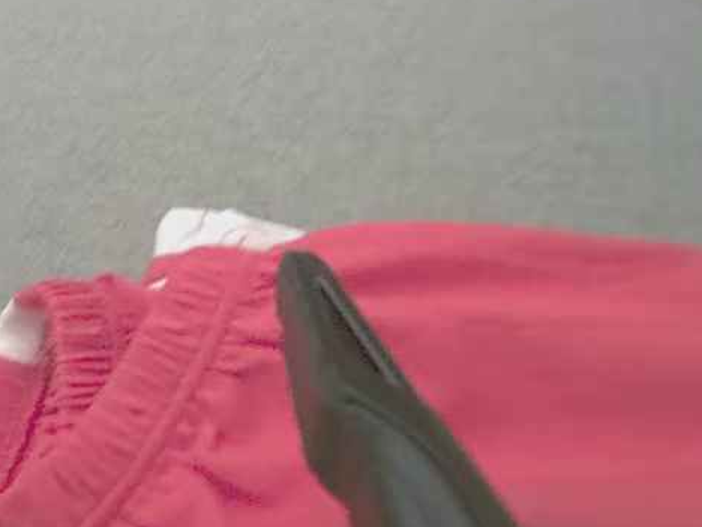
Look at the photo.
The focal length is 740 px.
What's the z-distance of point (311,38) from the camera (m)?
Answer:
0.261 m
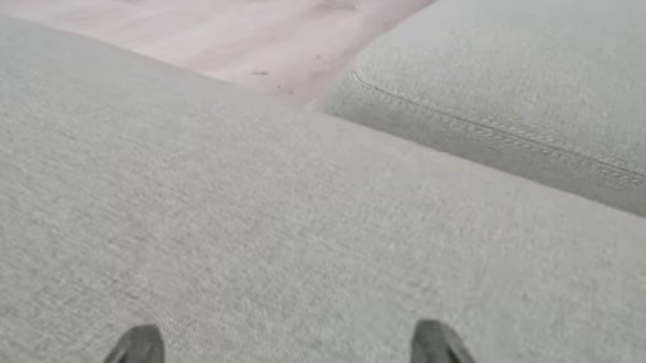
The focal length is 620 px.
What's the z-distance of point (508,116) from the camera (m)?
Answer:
0.456 m
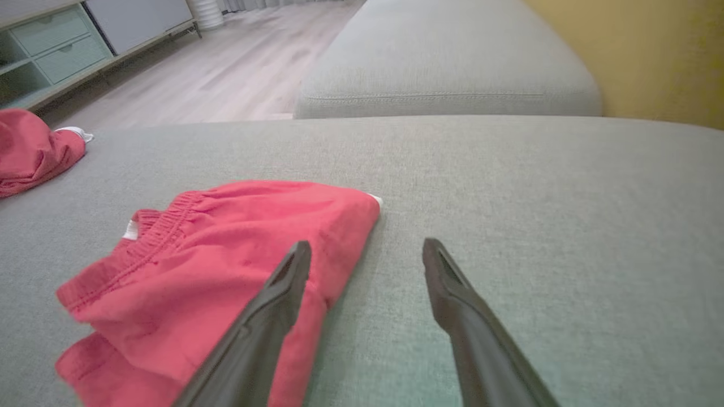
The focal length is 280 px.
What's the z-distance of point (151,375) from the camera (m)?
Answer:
0.144 m
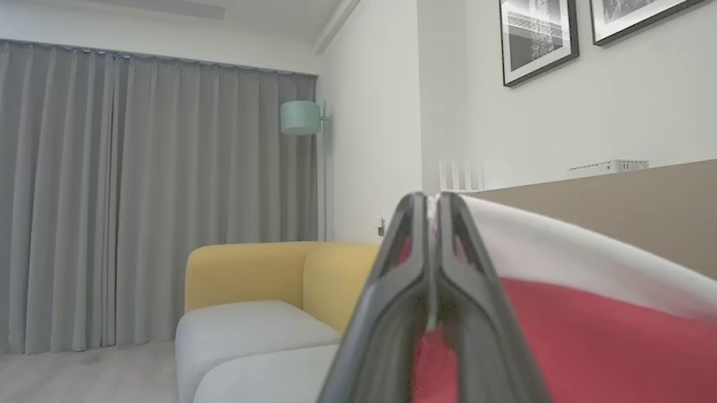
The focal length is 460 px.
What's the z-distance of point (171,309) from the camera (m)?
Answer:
3.540 m
